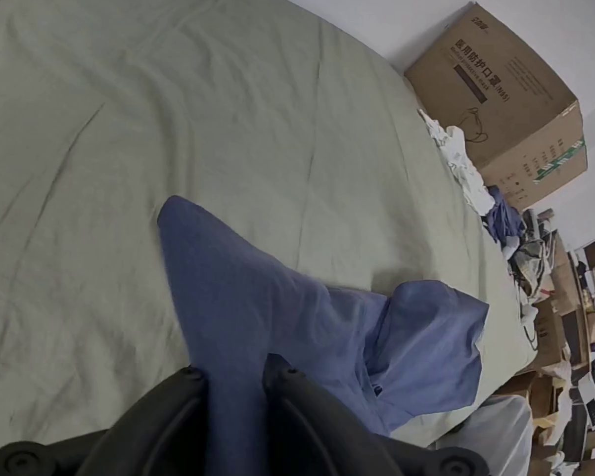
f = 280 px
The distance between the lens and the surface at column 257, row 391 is nine centimetres.
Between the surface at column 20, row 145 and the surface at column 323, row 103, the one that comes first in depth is the surface at column 20, row 145.
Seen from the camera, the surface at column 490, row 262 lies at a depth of sixty-seven centimetres.
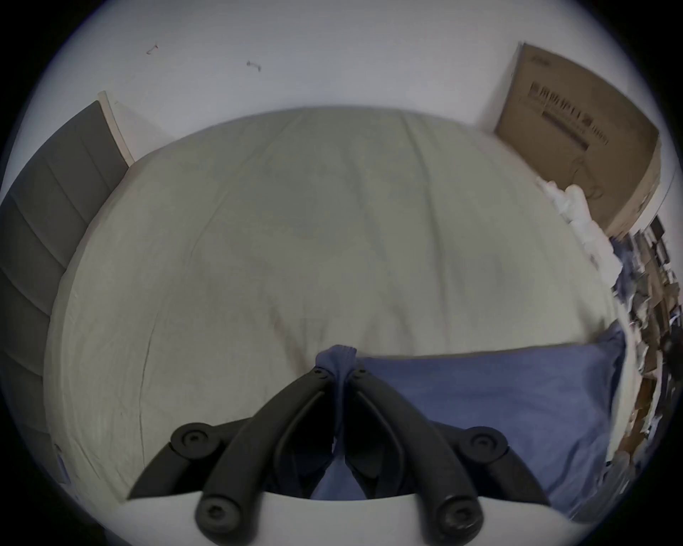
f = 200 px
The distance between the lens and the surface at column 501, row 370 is thirteen centimetres.
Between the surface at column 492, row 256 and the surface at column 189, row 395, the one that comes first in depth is the surface at column 189, row 395.
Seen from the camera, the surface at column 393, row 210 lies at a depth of twenty-two centimetres.
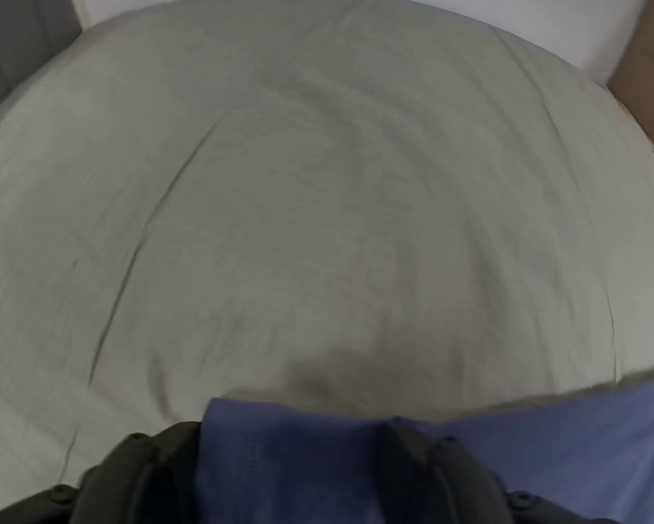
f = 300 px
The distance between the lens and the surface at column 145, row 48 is twenty-seven centimetres.
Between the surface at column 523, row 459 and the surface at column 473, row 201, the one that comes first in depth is the surface at column 523, row 459.
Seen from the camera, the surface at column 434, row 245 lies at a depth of fourteen centimetres.
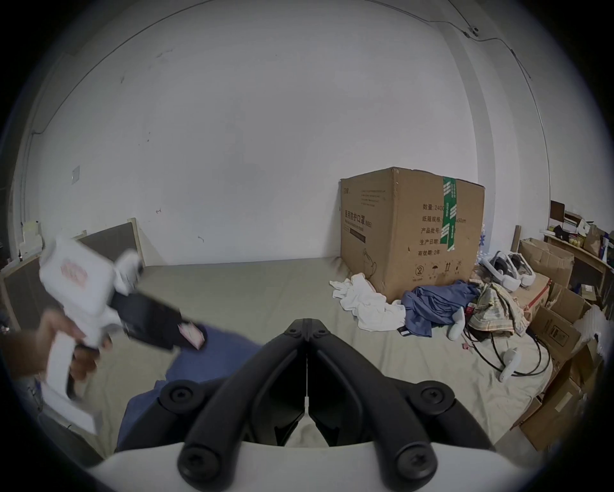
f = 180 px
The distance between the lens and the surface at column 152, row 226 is one hundred one centimetres.
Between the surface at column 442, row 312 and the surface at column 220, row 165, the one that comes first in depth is the surface at column 442, row 312.
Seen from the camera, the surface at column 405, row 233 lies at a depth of fifty-four centimetres.
